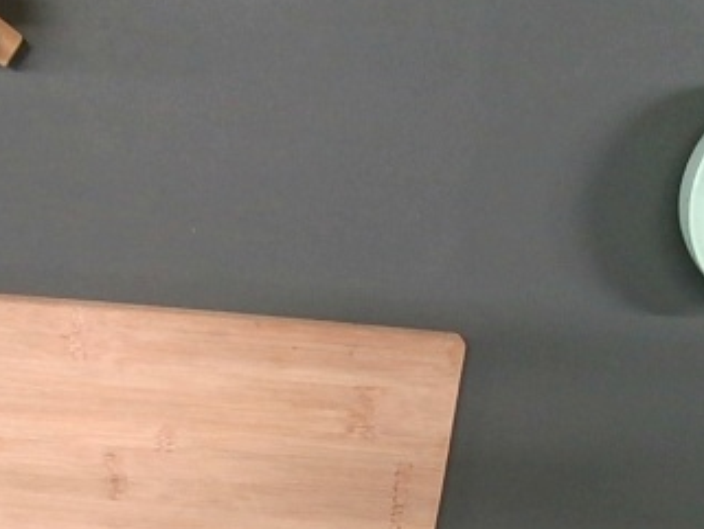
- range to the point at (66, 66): 49 cm
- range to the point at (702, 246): 52 cm
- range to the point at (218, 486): 54 cm
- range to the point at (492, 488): 57 cm
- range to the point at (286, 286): 53 cm
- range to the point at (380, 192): 52 cm
